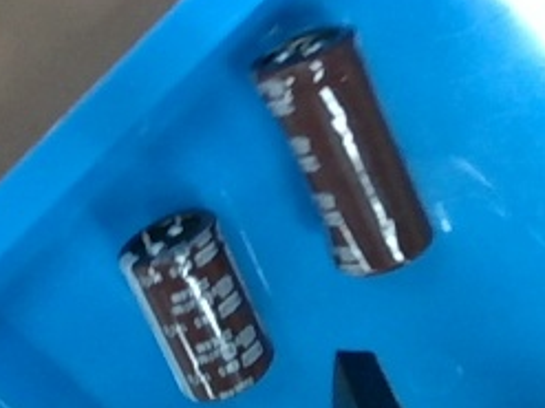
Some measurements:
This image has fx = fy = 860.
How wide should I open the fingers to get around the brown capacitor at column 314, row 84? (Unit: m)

0.023 m.

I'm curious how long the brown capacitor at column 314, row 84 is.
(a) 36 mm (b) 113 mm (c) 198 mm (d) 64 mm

(d) 64 mm

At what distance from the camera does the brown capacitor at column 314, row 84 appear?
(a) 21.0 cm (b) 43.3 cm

(a) 21.0 cm

